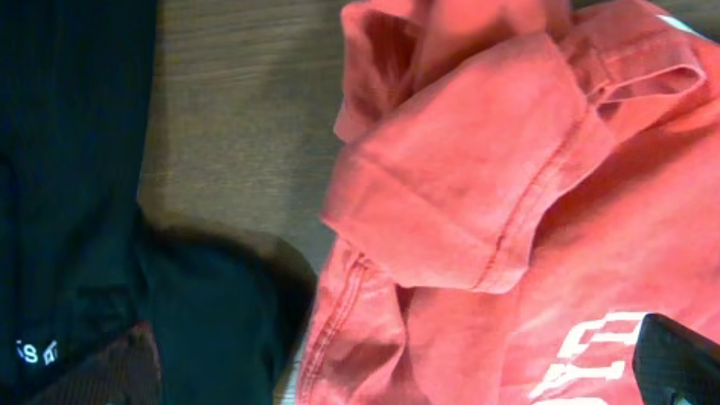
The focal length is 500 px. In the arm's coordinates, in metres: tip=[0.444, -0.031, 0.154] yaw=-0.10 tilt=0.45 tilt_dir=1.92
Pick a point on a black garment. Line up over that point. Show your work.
Black garment: at (44, 268)
Where the gripper would land: (462, 220)
Error right in the picture ~ -0.245 m
Error up in the picture ~ -0.040 m
Picture right, in the arm's axes = (cos(yaw), sin(yaw)) = (cos(-0.10), sin(-0.10)) = (0.995, -0.100)
Picture up, in the arm's axes = (-sin(yaw), cos(yaw)) = (0.100, 0.995)
Move = error right * picture right + error up * picture up = -0.245 * (0.995, -0.100) + (-0.040) * (0.100, 0.995) = (-0.248, -0.015) m
Target = tip + move = (0.444, -0.031) + (-0.248, -0.015) = (0.196, -0.046) m
Distance to move = sqrt((-0.248)**2 + (-0.015)**2) = 0.248 m
Lined up before moving (within 0.02 m)? 0.248 >= 0.02, so no
